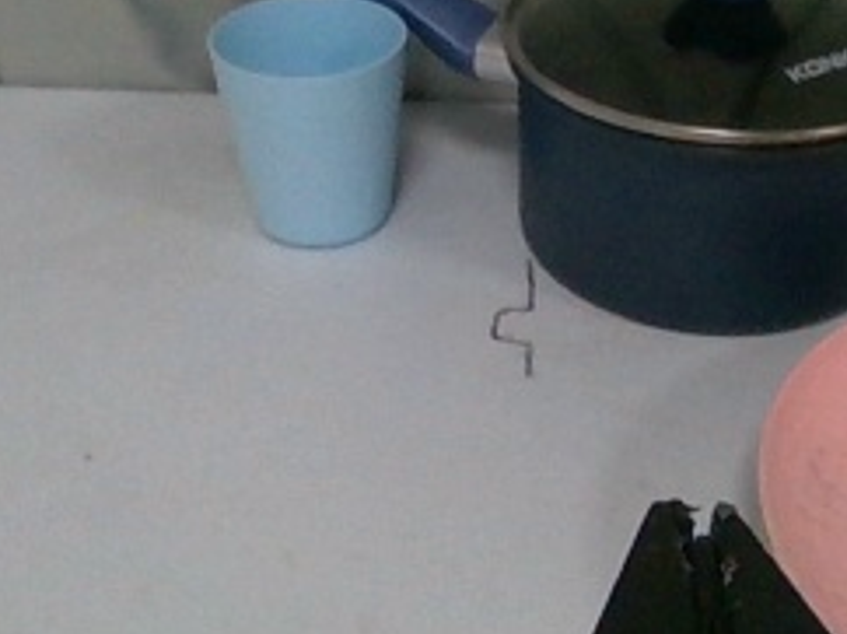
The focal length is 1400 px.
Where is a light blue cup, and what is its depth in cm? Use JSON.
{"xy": [334, 131], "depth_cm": 52.9}
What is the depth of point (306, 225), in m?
0.558
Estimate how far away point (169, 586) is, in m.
0.418
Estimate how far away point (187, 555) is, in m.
0.429
